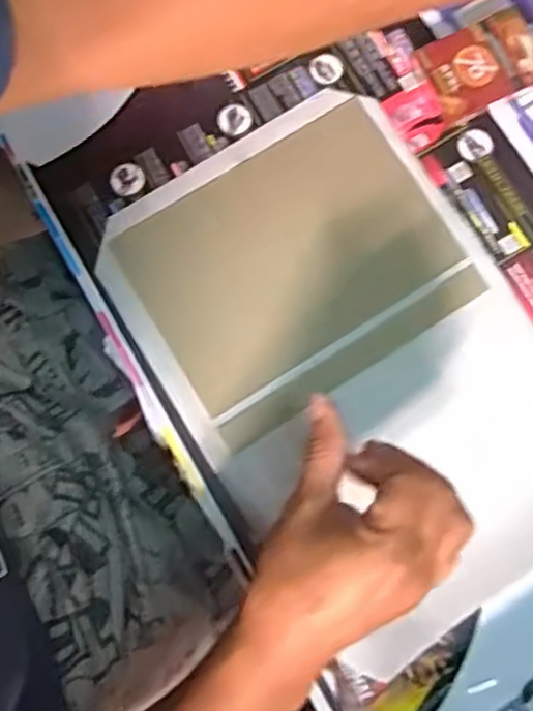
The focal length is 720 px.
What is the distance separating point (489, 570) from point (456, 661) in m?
0.06

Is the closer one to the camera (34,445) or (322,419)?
(322,419)

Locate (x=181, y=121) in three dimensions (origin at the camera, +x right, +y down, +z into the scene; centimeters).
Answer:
(-6.3, -17.4, 51.2)

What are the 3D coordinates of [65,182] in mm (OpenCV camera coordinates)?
(-145, -127, 510)

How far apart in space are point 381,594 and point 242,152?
30.9 cm

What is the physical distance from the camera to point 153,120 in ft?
1.69

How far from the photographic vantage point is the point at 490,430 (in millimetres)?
491

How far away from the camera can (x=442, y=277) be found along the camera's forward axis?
49.4cm

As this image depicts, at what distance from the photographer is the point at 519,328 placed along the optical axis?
1.618 ft

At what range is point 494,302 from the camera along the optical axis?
1.615 ft

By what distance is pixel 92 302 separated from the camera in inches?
19.76

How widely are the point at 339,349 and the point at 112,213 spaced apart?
7.42 inches

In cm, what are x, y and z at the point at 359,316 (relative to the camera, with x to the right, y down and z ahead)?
(6.5, -2.9, 49.9)

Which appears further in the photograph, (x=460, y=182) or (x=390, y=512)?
(x=460, y=182)

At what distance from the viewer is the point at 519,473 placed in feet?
1.61

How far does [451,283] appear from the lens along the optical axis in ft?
1.62

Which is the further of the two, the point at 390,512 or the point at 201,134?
the point at 201,134

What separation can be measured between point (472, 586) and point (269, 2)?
0.39 m

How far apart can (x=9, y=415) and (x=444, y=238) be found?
329mm

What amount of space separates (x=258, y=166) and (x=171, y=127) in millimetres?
72

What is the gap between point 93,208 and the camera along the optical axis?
51.3 centimetres
